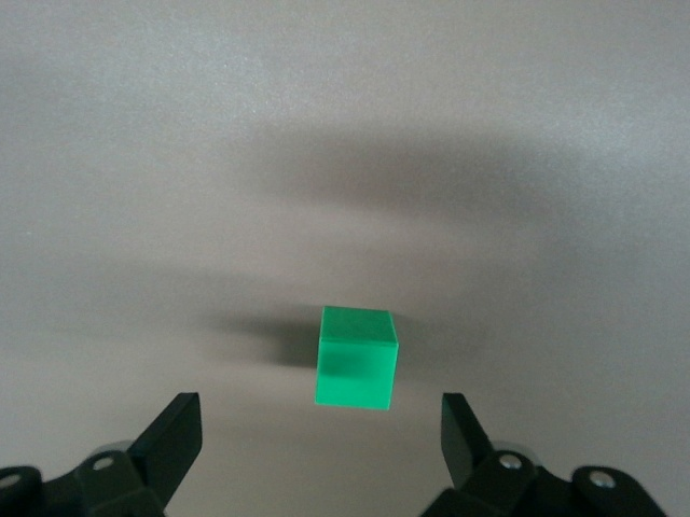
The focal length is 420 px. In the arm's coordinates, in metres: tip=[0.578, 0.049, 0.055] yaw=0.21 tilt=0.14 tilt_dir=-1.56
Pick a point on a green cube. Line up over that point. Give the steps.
Green cube: pixel (358, 344)
Spot straight below the gripper: (325, 394)
Error right in the image ~ 0.014 m
Error up in the image ~ 0.025 m
Image right, in the arm's axes = (cos(yaw), sin(yaw)) = (cos(0.21), sin(0.21)) = (0.978, 0.208)
Image up, in the arm's axes = (-sin(yaw), cos(yaw)) = (-0.208, 0.978)
Move = error right * image right + error up * image up = 0.014 * (0.978, 0.208) + 0.025 * (-0.208, 0.978) = (0.008, 0.027) m
Target = tip + move = (0.578, 0.049) + (0.008, 0.027) = (0.586, 0.076) m
Distance to move = sqrt(0.008**2 + 0.027**2) = 0.028 m
Lined up before the move (within 0.02 m)? 0.028 >= 0.02, so no
